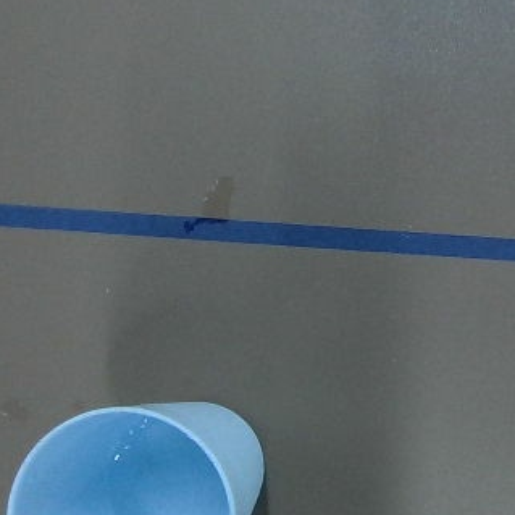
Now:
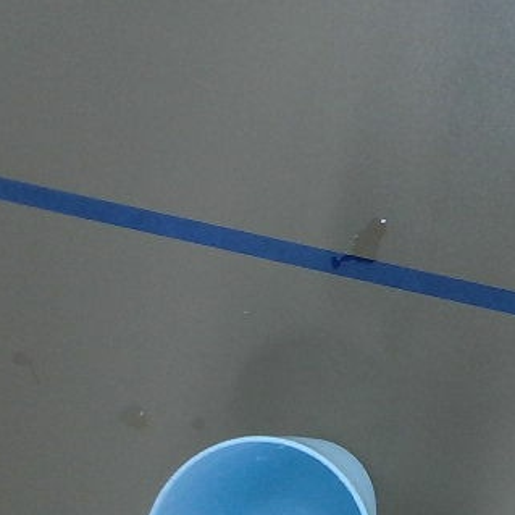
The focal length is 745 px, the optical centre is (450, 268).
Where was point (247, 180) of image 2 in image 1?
[86, 157]
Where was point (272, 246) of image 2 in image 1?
[122, 220]
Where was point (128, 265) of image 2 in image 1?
out of view
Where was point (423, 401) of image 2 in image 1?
[297, 349]
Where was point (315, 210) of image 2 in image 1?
[159, 178]
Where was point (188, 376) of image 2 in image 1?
[60, 362]
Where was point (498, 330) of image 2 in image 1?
[359, 269]
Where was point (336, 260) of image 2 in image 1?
[189, 225]
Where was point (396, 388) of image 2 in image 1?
[268, 341]
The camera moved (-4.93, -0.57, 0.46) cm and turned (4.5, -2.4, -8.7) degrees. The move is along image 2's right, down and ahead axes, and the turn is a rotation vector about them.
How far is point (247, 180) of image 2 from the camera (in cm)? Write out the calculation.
Same point in image 1: (86, 157)
Lens distortion: small
Corrected for the turn = (86, 157) rotated by (-4.5, 2.4, 8.7) degrees = (143, 168)
Shift in x = 143 - 247 = -104 px
Pixels from centre = 143 - 450 = -307 px
Depth = (focal length * move right - pixels from centre * move ahead) / shift = (745 * (-4.93) - (-307) * 0.46) / (-104) = (-3672.85 - (-141.22)) / (-104) = -3531.63 / (-104) = 34.0 cm
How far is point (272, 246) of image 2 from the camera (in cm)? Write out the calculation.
Same point in image 1: (122, 220)
Lens distortion: small
Corrected for the turn = (122, 220) rotated by (-4.5, 2.4, 8.7) degrees = (166, 233)
Shift in x = 166 - 272 = -106 px
Pixels from centre = 166 - 450 = -284 px
Depth = (focal length * move right - pixels from centre * move ahead) / shift = (745 * (-4.93) - (-284) * 0.46) / (-106) = (-3672.85 - (-130.64)) / (-106) = -3542.21 / (-106) = 33.4 cm
